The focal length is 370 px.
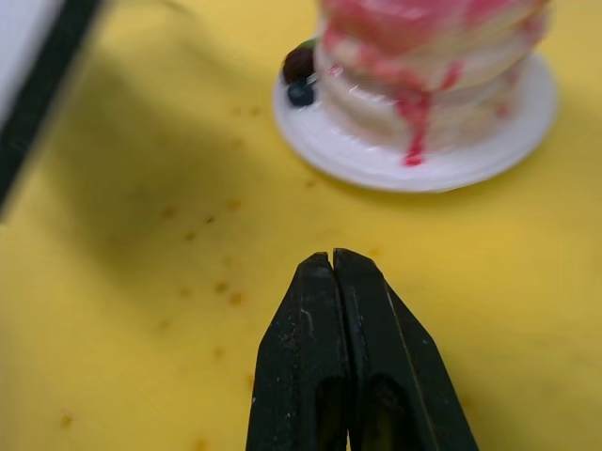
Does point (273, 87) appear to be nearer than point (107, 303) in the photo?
No

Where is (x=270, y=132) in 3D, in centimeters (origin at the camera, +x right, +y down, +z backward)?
(-1.4, -4.5, -17.8)

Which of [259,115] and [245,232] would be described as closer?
[245,232]

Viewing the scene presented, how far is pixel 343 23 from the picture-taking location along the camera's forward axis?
123 mm

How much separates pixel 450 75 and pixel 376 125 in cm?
3.3

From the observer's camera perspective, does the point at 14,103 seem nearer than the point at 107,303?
Yes

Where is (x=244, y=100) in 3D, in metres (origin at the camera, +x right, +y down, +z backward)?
(-0.029, -0.066, -0.194)

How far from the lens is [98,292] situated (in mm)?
146

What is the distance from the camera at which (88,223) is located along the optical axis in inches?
6.48

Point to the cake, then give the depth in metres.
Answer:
(435, 66), 0.113 metres

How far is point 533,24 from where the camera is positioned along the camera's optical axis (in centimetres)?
11.5

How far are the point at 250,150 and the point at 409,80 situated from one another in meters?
0.081

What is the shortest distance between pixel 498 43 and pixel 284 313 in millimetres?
105

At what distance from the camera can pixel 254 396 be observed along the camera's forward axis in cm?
5.8

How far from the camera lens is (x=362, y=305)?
0.231ft

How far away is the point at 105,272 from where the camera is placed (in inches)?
5.89

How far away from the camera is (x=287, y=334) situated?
6.7 cm

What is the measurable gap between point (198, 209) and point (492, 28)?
0.124m
